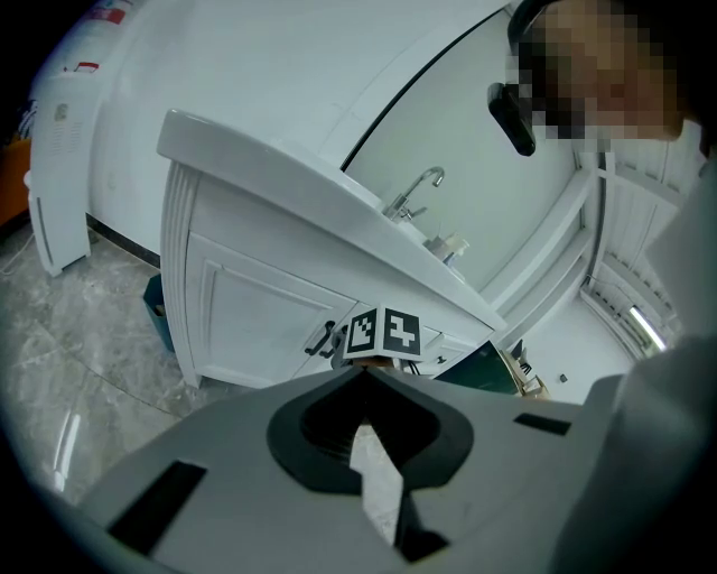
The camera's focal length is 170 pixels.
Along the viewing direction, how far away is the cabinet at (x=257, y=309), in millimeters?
The cabinet at (x=257, y=309) has a depth from the camera of 273 millimeters.
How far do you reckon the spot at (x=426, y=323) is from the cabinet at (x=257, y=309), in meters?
The distance separating the spot at (x=426, y=323) and the cabinet at (x=257, y=309) is roughly 0.372 meters.
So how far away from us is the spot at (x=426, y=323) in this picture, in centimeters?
The spot at (x=426, y=323) sits 39.7 centimeters from the camera.
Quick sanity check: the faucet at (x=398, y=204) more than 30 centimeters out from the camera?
yes
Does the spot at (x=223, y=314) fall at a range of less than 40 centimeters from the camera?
yes
